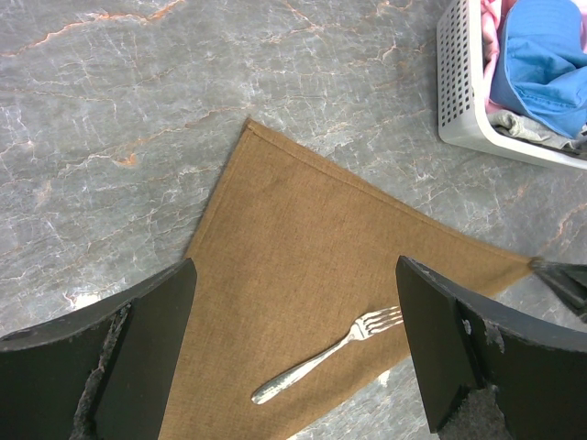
How far from the camera would you say point (544,109) is, in mm? Number only.
Answer:
492
How much is the distance from point (542,41) to point (37,414), in mm? Number only.
Answer:
661
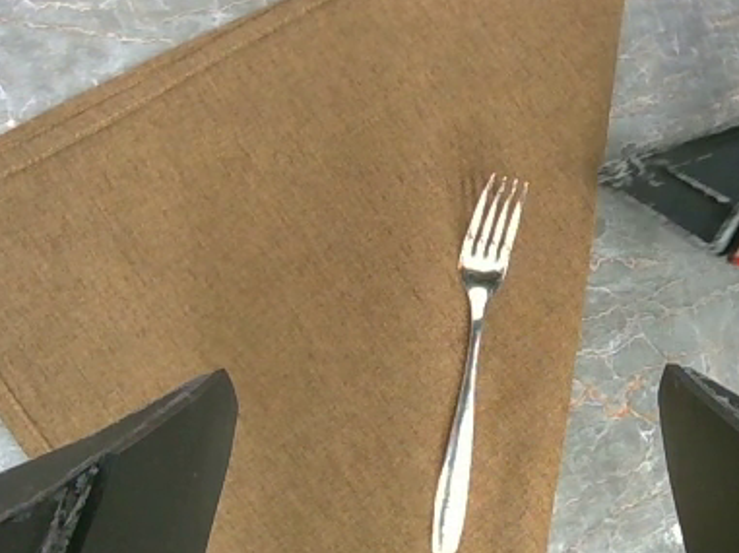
How far from the camera would you say point (433,158) is, in mm? Number only.
Answer:
401
How much is the distance from point (348,295) to point (487,352), in mm? Number only.
Answer:
79
